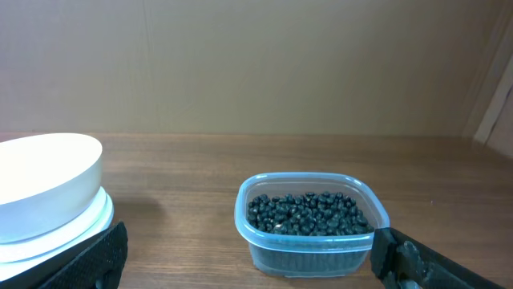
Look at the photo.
Input: How far in the gripper's pointing direction does the bowl near x=50, y=163 lie beyond the fingertips?
Options: 10.0 in | 15.8 in
Output: 10.0 in
Input: Which side of the fingers is the bowl near x=50, y=163 on, and how far over?
Options: right by 11.6 in | left by 11.6 in
Output: left by 11.6 in
